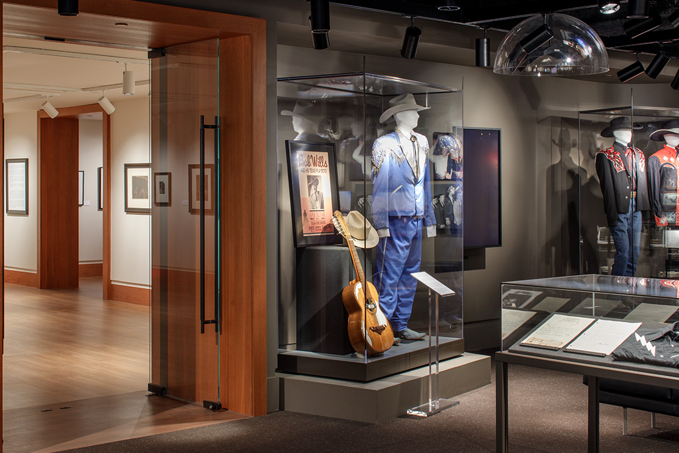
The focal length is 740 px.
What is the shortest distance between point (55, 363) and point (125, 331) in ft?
5.55

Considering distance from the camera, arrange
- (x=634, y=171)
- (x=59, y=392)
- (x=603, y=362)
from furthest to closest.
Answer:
(x=634, y=171)
(x=59, y=392)
(x=603, y=362)

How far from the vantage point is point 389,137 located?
17.6 feet

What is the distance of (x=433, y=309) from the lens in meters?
5.52

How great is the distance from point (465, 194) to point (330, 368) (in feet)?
9.21

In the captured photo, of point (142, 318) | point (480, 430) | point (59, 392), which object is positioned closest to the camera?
point (480, 430)

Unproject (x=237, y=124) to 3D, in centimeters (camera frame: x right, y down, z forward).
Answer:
(-72, -72, 521)

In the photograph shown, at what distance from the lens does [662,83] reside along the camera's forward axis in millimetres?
8571

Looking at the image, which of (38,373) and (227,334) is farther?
(38,373)

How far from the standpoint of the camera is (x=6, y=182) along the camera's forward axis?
43.6 ft

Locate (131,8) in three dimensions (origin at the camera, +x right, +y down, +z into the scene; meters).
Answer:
(-1.30, -1.37, 4.62)

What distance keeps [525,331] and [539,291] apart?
0.19 m

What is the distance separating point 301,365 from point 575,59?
3.12 meters

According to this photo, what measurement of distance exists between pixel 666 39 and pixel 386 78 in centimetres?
238

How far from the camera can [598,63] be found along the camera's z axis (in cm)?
312

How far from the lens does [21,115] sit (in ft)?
42.0

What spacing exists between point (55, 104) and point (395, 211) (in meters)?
8.32

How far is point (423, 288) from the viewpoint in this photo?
5.77 metres

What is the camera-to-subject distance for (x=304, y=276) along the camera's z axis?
5.48 m

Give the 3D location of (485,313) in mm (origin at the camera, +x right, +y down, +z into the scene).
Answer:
(1494, 892, 7615)

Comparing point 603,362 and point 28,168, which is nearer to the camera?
point 603,362

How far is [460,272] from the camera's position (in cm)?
607

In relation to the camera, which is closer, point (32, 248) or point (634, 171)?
point (634, 171)
